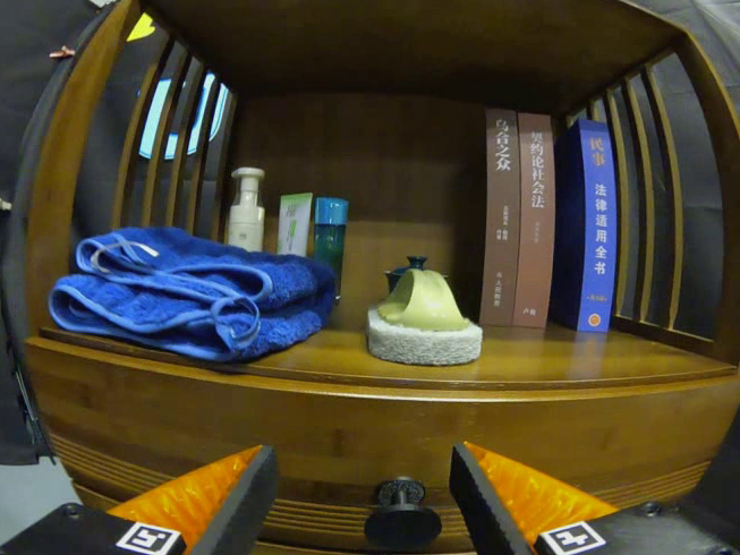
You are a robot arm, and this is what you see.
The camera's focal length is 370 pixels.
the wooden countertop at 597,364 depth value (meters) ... 0.212
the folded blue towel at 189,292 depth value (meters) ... 0.193
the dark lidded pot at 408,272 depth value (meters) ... 0.260
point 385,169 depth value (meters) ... 0.523
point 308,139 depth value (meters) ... 0.523
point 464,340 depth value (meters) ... 0.210
